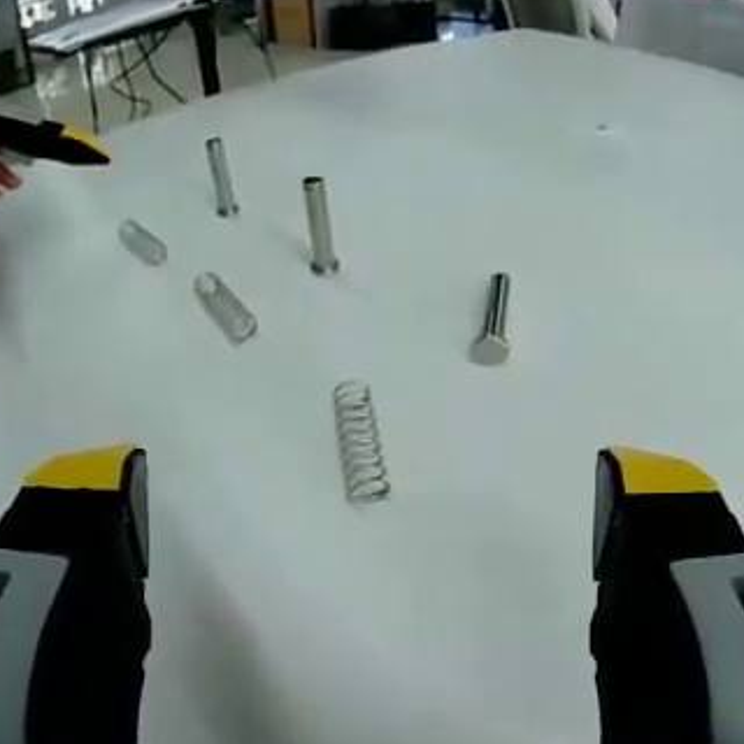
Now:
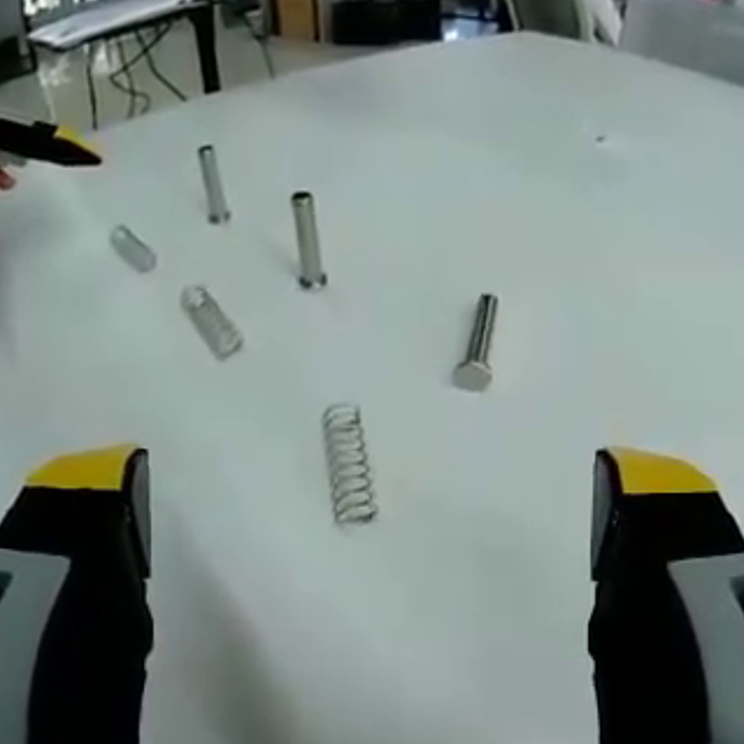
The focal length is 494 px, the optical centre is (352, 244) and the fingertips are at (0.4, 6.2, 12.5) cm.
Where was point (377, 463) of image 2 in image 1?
[387, 442]
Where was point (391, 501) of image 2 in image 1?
[404, 478]
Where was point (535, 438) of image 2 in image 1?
[551, 411]
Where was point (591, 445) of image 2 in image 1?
[597, 437]
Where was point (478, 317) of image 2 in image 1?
[491, 295]
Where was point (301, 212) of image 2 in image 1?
[312, 197]
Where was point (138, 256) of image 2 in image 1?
[148, 250]
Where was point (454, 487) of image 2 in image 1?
[469, 461]
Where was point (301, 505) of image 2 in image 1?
[307, 492]
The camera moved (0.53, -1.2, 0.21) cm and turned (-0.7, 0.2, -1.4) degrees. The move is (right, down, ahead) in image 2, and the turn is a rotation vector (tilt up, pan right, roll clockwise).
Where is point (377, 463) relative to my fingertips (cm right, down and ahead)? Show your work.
In image 1: (387, 442)
Lens distortion: too large to triangulate
Estimated depth ~ 18.8 cm
Right of the camera ~ 1.0 cm
Down from the camera ~ 9.0 cm
From the fingertips = (right, down, depth) - fingertips = (1.0, 9.0, 18.8) - (0.4, 6.2, 12.5) = (0.6, 2.8, 6.3) cm
Is that point where the fingertips would close? no
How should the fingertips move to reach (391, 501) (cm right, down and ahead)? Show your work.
In image 1: (404, 478)
Lens distortion: too large to triangulate
Estimated depth ~ 17.2 cm
Right of the camera ~ 1.5 cm
Down from the camera ~ 9.9 cm
From the fingertips = (right, down, depth) - fingertips = (1.5, 9.9, 17.2) - (0.4, 6.2, 12.5) = (1.1, 3.7, 4.7) cm
Is that point where the fingertips would close? no
